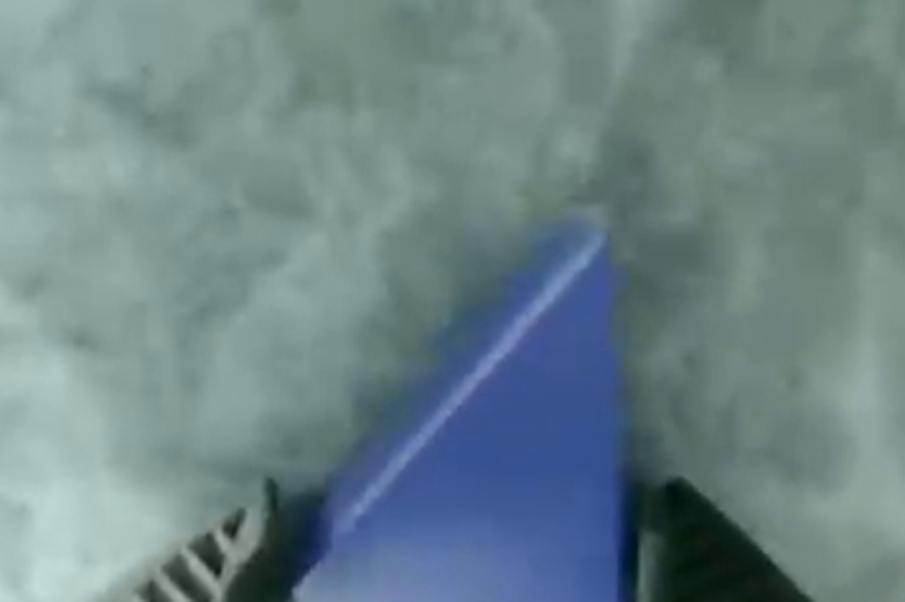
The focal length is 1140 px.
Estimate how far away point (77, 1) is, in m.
0.096
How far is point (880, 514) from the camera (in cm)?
11.8
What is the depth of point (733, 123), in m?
0.101
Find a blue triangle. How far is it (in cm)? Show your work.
Position in the image: (469, 567)
Edge pixels: (321, 532), (623, 518)
Apparent span = √((623 - 321)² + (532 - 518)²) = 302 px
Real span ≈ 3.0 cm
Depth = focal length × real span / apparent span = 1140 × 3.0 / 302 = 11.3 cm
